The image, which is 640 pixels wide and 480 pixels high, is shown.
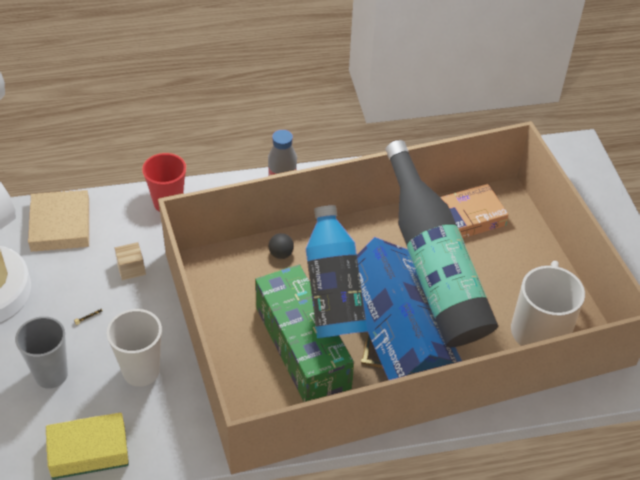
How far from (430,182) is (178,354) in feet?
1.627

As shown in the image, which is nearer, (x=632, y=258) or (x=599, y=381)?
(x=599, y=381)

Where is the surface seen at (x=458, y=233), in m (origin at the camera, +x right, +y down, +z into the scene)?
(0.191, -0.009, 1.460)

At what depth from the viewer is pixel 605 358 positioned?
1.477 meters

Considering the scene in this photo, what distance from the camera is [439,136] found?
3174 mm

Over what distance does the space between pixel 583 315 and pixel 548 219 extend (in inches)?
7.21

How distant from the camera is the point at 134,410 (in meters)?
1.450

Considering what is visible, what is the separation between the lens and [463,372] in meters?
1.382

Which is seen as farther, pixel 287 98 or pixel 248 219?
pixel 287 98

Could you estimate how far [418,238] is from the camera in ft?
4.758

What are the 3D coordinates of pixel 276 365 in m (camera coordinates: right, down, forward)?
(-0.062, 0.178, 1.502)

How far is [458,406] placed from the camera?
1.446 m

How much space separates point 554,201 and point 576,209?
0.069 metres

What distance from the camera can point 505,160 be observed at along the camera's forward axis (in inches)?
67.82

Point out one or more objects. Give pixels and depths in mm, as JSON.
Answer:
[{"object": "box", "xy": [400, 312], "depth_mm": 1454}]

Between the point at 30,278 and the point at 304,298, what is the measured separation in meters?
0.427

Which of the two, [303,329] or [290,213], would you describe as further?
[290,213]

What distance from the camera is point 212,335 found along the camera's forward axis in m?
1.533
